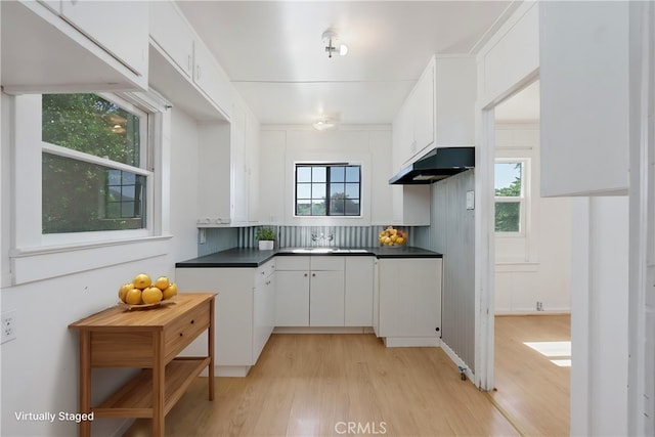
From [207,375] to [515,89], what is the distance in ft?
10.0

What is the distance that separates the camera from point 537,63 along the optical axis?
166 cm

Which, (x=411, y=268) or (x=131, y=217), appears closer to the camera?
(x=131, y=217)

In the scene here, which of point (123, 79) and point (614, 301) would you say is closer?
point (123, 79)

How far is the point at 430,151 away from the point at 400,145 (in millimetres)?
994

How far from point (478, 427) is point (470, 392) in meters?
0.41

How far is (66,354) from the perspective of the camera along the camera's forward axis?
1.39 m

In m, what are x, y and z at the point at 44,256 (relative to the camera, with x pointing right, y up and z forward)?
(-1.15, -0.15, 1.25)

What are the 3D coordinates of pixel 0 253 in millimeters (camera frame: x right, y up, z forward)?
(-1167, -124, 1101)

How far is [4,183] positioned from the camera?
1.12 metres

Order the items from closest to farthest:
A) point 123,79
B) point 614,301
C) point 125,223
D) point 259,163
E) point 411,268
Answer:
1. point 123,79
2. point 614,301
3. point 125,223
4. point 411,268
5. point 259,163

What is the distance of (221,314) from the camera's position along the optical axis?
248 cm

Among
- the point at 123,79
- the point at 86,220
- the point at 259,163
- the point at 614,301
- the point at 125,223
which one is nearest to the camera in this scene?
the point at 123,79

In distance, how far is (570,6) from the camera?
24.2 inches

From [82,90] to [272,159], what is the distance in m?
2.93

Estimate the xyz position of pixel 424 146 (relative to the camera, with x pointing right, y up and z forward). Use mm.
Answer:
(851, 630, 2713)

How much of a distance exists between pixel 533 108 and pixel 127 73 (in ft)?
13.3

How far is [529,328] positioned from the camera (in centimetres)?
356

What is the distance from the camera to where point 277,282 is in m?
3.39

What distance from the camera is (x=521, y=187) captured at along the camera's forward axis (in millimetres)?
4113

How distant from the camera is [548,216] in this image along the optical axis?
4035 millimetres

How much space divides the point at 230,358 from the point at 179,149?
1741 millimetres
